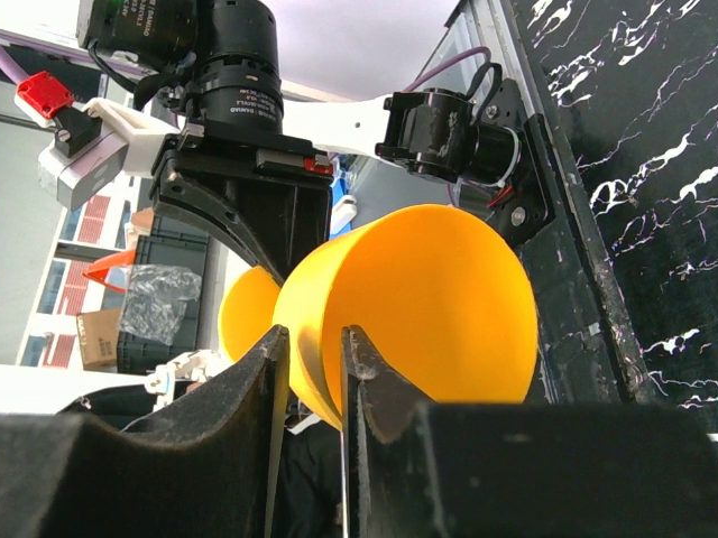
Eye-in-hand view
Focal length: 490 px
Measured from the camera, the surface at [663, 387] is 0.342 meters away.
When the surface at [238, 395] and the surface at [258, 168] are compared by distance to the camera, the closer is the surface at [238, 395].
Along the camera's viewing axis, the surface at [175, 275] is 2.244 meters out.
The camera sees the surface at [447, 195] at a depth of 0.656 meters.
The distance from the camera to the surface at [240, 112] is 0.289 meters.
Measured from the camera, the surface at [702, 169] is 0.342 meters away.
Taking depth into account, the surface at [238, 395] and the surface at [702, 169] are 0.374 meters apart.
